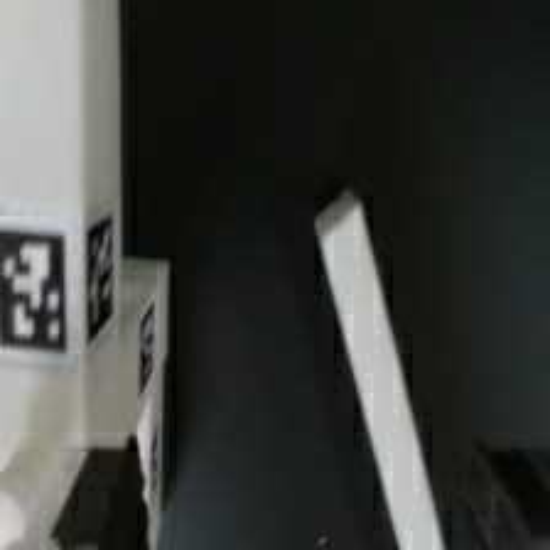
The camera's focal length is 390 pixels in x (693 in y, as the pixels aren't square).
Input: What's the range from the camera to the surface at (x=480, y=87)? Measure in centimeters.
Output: 20.6 centimeters
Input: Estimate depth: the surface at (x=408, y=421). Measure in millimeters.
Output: 202 millimeters
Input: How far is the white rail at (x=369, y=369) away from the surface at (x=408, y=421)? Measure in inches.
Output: 1.1 inches
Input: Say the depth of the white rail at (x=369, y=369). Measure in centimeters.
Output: 19.7 centimeters
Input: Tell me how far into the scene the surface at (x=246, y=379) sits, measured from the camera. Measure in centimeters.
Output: 22.4 centimeters
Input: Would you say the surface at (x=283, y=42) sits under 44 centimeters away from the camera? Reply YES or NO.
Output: YES
